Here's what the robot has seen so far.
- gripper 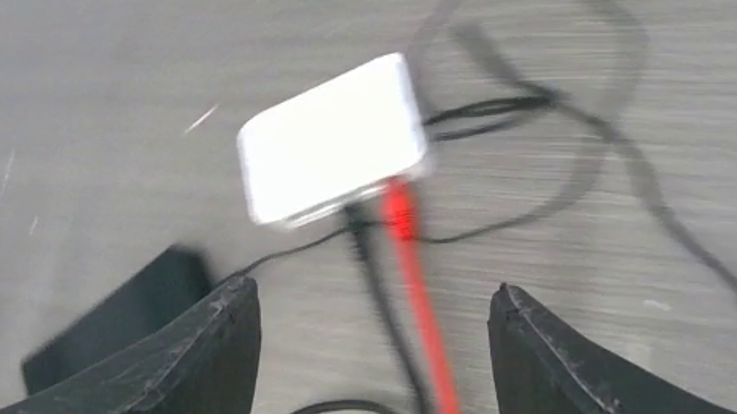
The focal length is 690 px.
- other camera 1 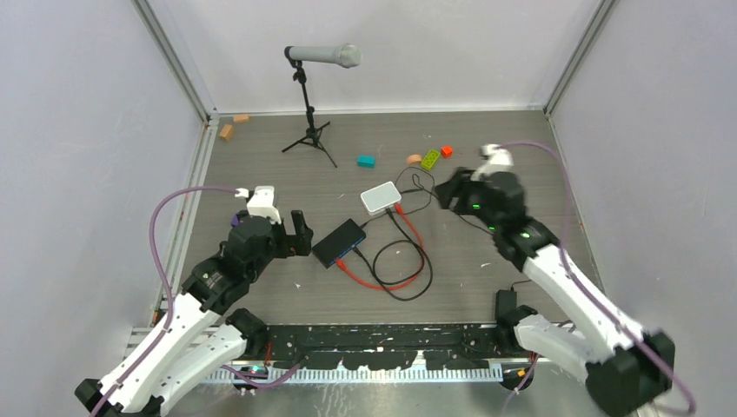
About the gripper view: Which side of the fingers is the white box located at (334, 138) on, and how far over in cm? The lateral move that lines the hand up with the white box located at (334, 138) is 2.6cm to the left.
